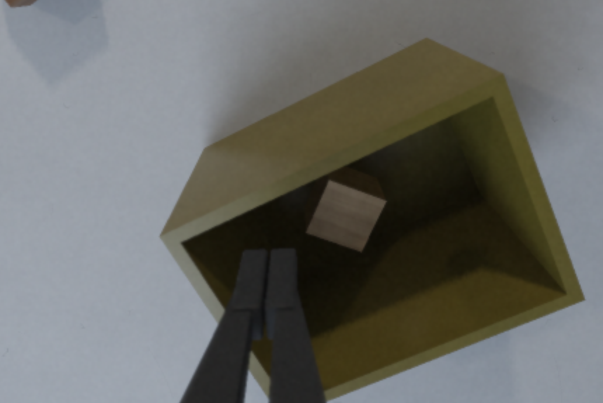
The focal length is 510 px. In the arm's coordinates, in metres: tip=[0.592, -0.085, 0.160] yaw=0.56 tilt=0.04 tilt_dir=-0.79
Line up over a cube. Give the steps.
Cube: at (344, 207)
Going straight down, the gripper lands at: (279, 140)
Error right in the image ≈ 0.027 m
Error up in the image ≈ -0.021 m
Image right, in the arm's axes = (cos(yaw), sin(yaw)) = (cos(0.56), sin(0.56)) = (0.847, 0.531)
Image up, in the arm's axes = (-sin(yaw), cos(yaw)) = (-0.531, 0.847)
Move = error right × image right + error up × image up = 0.027 × (0.847, 0.531) + (-0.021) × (-0.531, 0.847) = (0.034, -0.003) m
Goal = tip + move = (0.592, -0.085) + (0.034, -0.003) = (0.626, -0.088) m
Distance to move = √(0.034² + (-0.003)²) = 0.034 m
Lined up before the move (within 0.02 m)? 0.034 ≥ 0.02, so no
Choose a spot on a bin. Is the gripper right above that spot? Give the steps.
Bin: at (432, 233)
Going straight down, the gripper lands at: (279, 140)
Error right in the image ≈ 0.067 m
Error up in the image ≈ -0.041 m
Image right, in the arm's axes = (cos(yaw), sin(yaw)) = (cos(0.56), sin(0.56)) = (0.847, 0.531)
Image up, in the arm's axes = (-sin(yaw), cos(yaw)) = (-0.531, 0.847)
Move = error right × image right + error up × image up = 0.067 × (0.847, 0.531) + (-0.041) × (-0.531, 0.847) = (0.079, 0.001) m
Goal = tip + move = (0.592, -0.085) + (0.079, 0.001) = (0.671, -0.084) m
Distance to move = √(0.079² + 0.001²) = 0.079 m
Lined up (within 0.02 m)? 0.079 ≥ 0.02, so no
